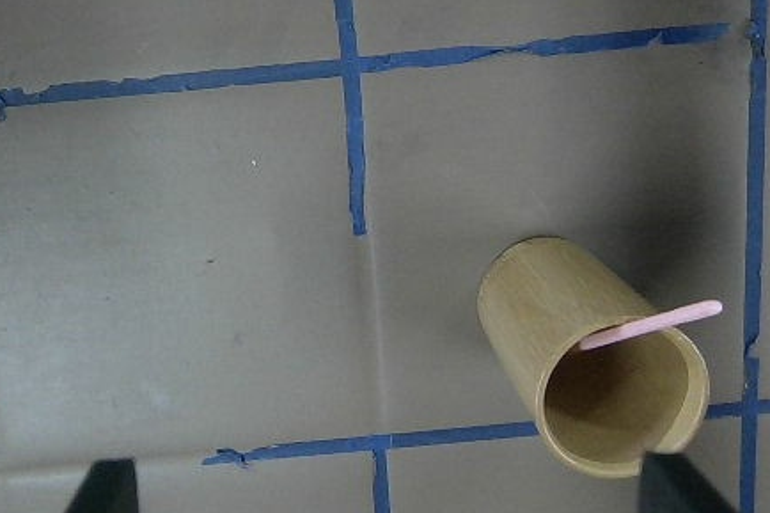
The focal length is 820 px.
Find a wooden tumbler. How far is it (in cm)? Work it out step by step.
Location: (621, 400)
Edge pixels: (486, 274), (681, 450)
Size in the image = sqrt((681 - 486)**2 + (450 - 274)**2) = 263 px
Physical size ~ 14.3 cm
Depth = focal length * physical size / size in the image = 820 * 14.3 / 263 = 44.6 cm
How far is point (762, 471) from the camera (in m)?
0.53
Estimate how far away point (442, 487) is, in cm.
52.8
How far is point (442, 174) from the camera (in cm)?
48.6
